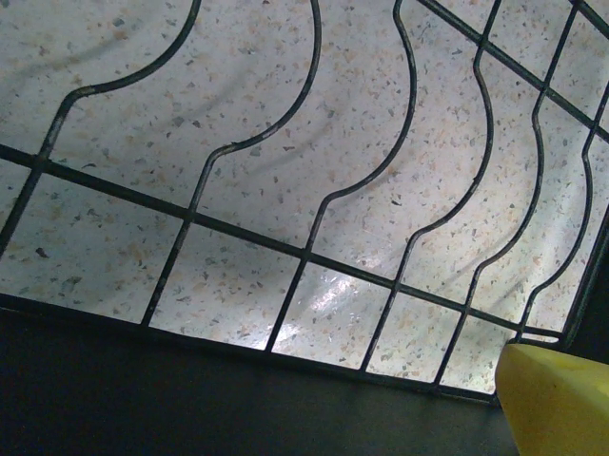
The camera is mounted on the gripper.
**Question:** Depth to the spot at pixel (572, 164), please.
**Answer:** 19.0 cm

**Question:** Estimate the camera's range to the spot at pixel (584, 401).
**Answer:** 6.5 cm

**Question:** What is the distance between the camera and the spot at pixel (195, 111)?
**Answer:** 11.8 cm

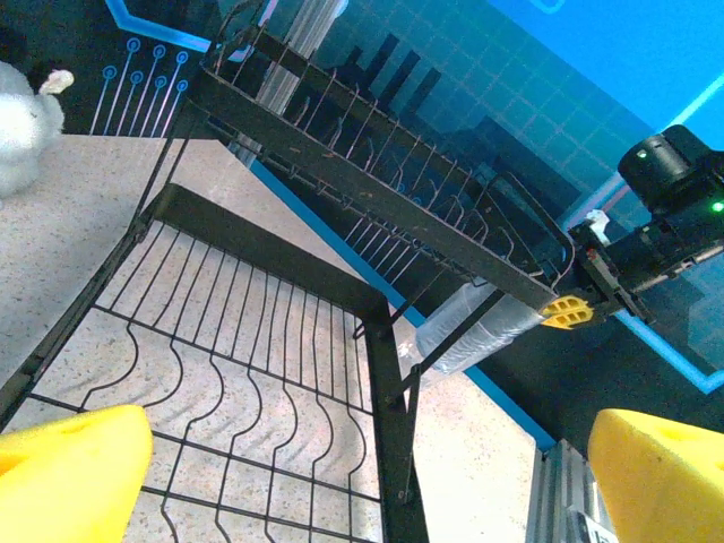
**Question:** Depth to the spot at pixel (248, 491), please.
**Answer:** 33.6 cm

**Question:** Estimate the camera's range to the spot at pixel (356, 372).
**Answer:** 51.8 cm

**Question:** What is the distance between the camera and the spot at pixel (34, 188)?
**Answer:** 43.0 cm

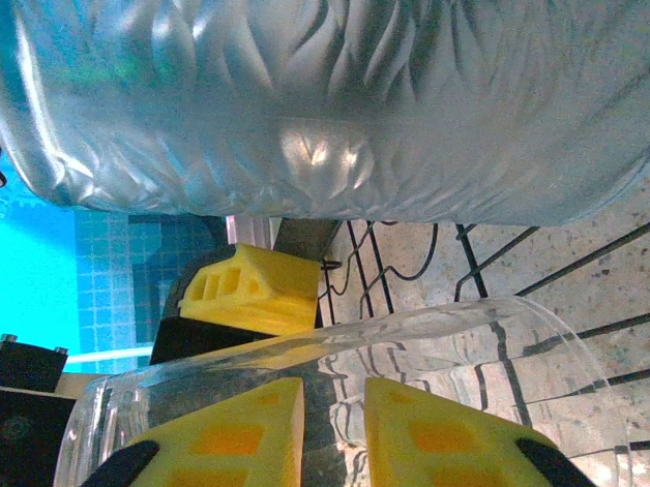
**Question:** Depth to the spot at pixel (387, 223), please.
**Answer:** 30.4 cm

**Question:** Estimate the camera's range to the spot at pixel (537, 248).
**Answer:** 16.7 cm

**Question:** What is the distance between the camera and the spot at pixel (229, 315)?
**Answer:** 14.4 cm

